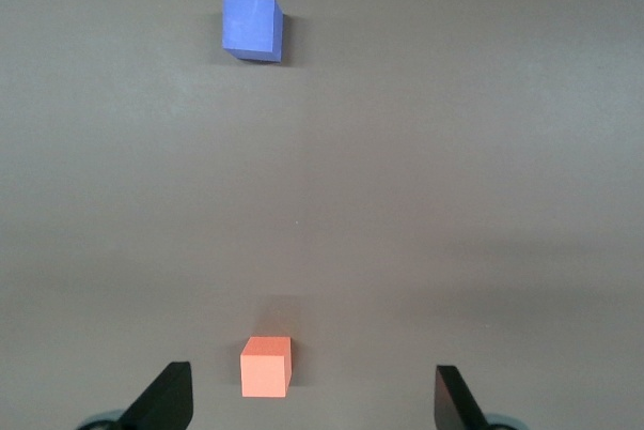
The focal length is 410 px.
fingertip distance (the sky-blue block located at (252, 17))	440 millimetres
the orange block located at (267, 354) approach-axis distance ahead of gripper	391 millimetres
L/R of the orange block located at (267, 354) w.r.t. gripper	Left
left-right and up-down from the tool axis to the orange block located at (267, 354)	Left: 92 millimetres, down: 170 millimetres
